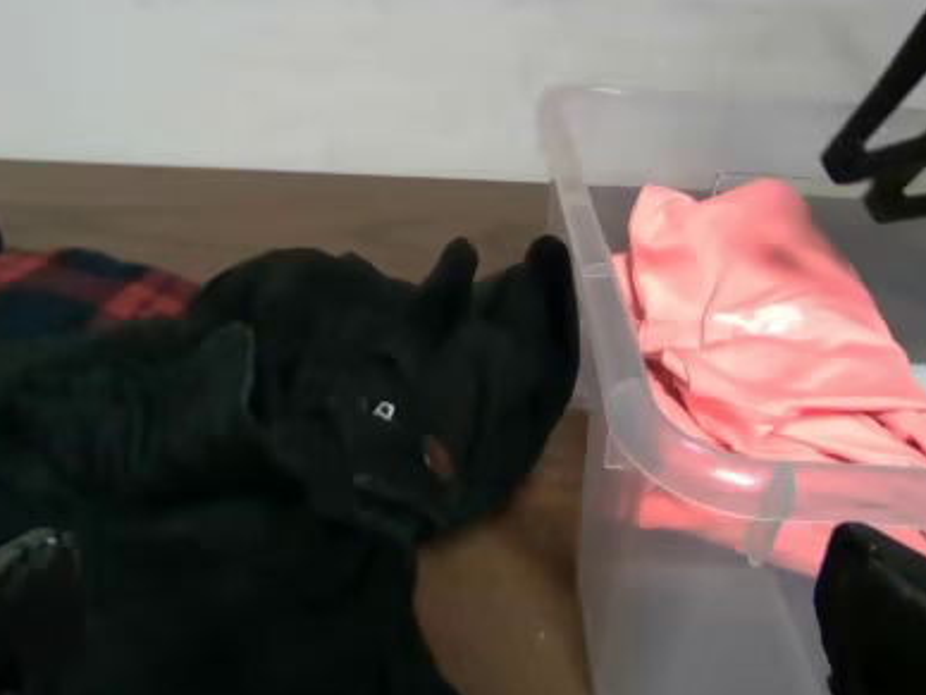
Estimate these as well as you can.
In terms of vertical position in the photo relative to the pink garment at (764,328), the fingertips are further down.
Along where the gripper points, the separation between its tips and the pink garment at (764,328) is 9.6 in.
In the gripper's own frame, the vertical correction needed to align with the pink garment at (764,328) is 3.9 in down.
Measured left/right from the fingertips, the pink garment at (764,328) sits 6.0 in to the right.
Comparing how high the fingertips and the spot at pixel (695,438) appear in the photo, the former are lower.
